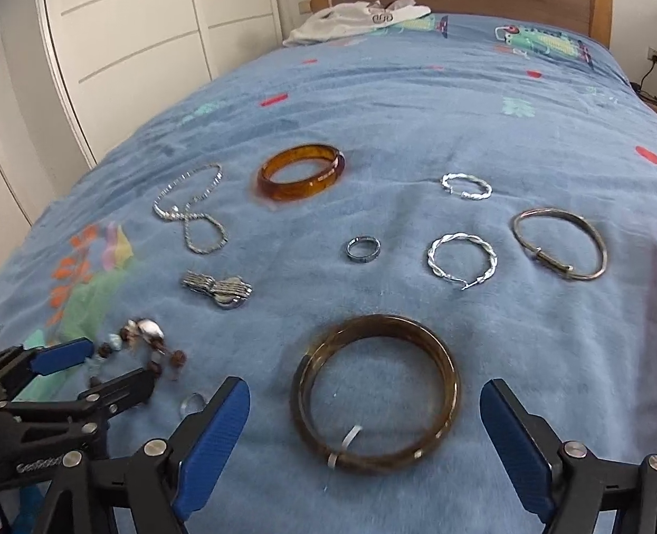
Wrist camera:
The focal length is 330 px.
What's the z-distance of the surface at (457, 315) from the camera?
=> 14.9cm
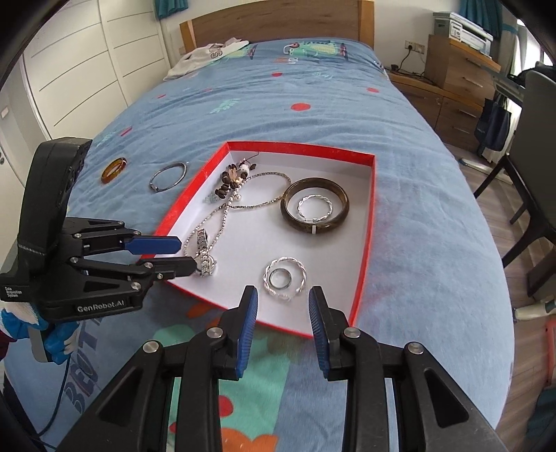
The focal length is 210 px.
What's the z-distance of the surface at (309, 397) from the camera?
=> 12.7cm
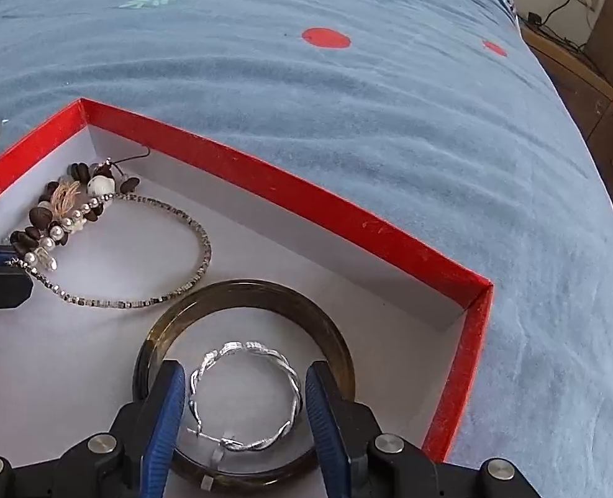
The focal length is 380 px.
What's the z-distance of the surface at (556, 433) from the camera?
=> 12.8cm
